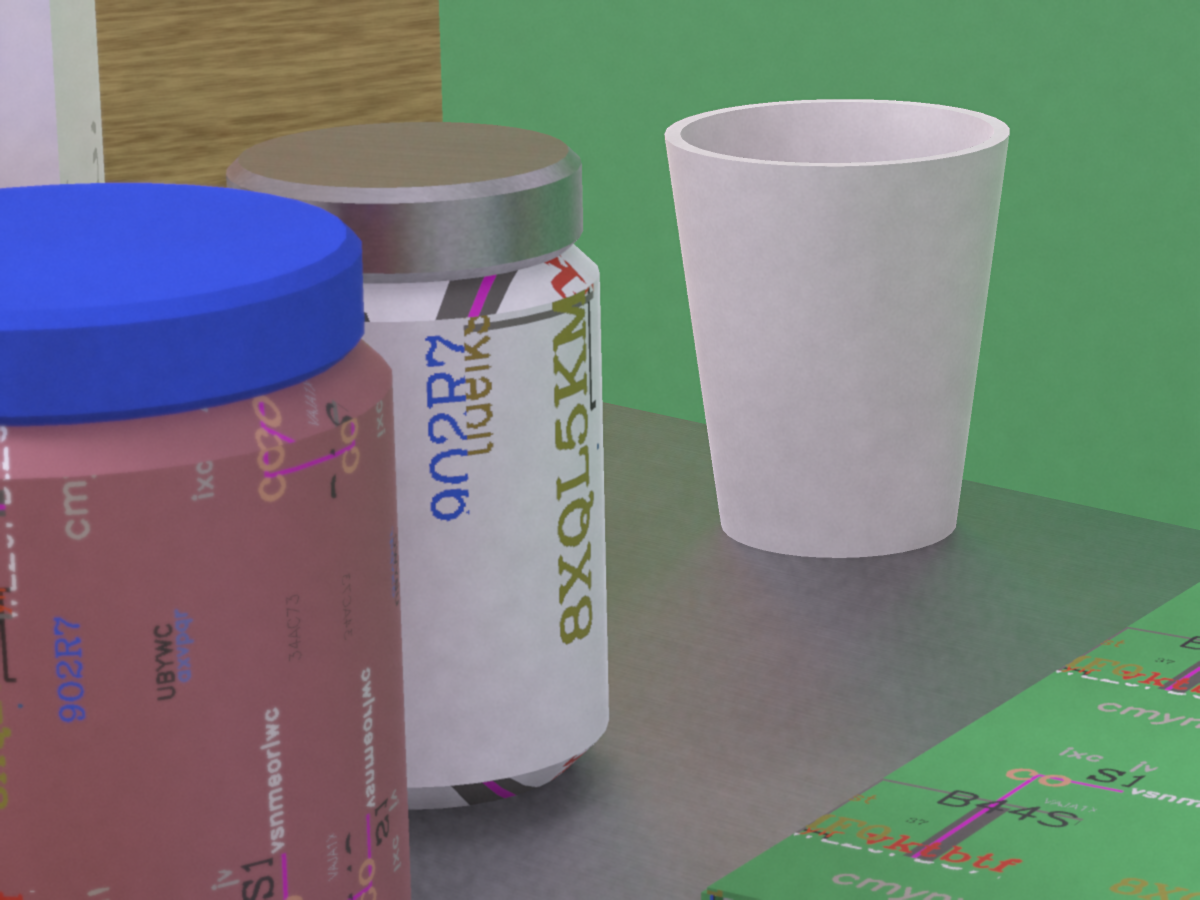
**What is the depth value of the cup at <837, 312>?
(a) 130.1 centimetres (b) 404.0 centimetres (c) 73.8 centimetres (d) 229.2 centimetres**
(c) 73.8 centimetres

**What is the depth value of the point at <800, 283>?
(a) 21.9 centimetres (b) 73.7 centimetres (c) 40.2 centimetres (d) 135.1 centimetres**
(b) 73.7 centimetres

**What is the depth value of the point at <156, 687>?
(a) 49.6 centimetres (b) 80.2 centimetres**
(a) 49.6 centimetres

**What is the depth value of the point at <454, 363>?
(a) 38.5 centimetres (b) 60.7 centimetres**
(b) 60.7 centimetres

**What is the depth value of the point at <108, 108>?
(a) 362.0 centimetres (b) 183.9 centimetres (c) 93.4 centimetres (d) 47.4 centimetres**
(a) 362.0 centimetres

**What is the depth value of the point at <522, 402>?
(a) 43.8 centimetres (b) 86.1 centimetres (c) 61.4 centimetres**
(c) 61.4 centimetres

